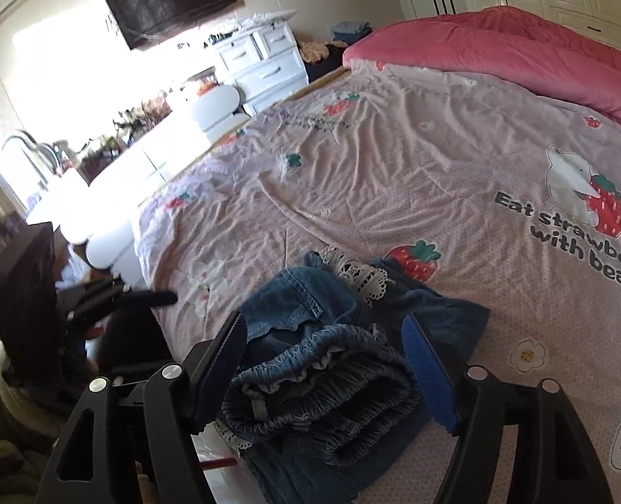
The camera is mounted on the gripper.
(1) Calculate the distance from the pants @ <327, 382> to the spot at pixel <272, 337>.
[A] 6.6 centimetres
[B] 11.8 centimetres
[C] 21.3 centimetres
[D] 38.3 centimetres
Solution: [A] 6.6 centimetres
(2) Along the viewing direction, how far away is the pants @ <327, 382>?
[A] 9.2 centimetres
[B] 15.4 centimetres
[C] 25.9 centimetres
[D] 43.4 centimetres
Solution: [B] 15.4 centimetres
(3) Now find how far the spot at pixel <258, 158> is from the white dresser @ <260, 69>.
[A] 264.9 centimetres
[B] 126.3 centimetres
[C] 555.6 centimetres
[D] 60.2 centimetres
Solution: [B] 126.3 centimetres
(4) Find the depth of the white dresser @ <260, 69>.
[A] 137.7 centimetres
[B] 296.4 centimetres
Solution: [A] 137.7 centimetres
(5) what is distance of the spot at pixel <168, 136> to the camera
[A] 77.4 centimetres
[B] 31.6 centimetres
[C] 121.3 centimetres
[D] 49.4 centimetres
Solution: [C] 121.3 centimetres
